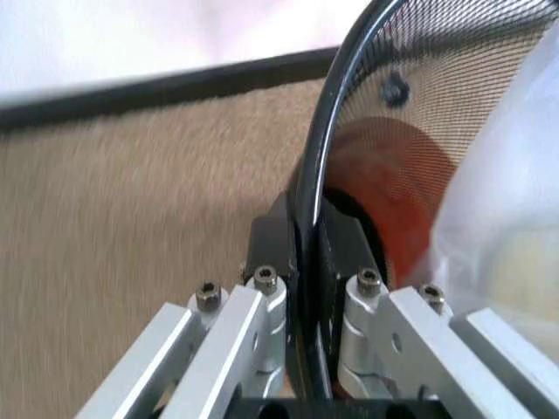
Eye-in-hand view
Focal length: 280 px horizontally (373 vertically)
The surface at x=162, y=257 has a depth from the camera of 14.9 in.
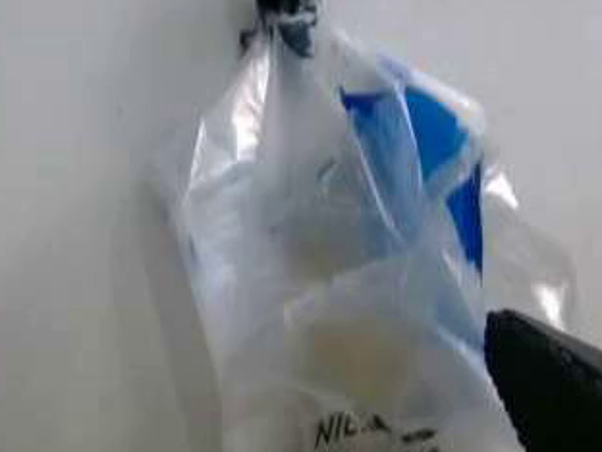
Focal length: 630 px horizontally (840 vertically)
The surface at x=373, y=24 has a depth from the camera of 21.4 in.
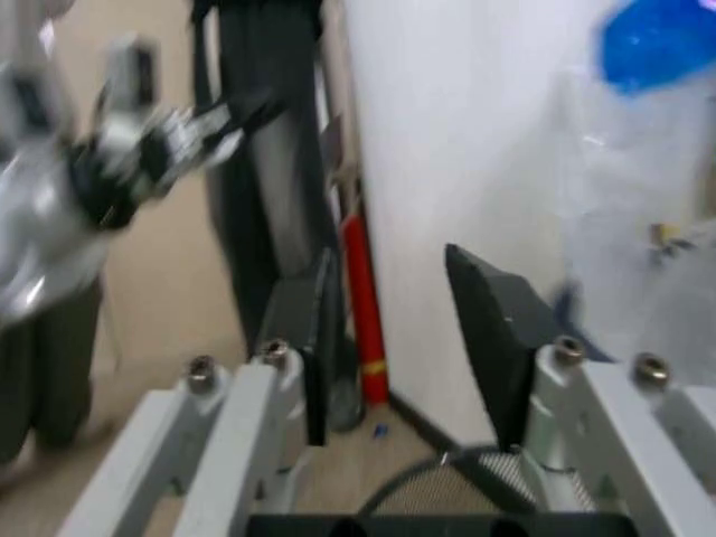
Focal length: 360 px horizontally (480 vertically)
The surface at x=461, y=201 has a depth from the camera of 24.3 in.
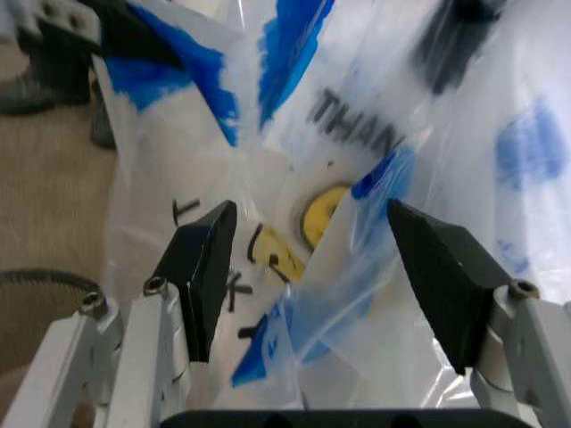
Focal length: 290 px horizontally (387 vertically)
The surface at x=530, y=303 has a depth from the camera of 2.5 in.
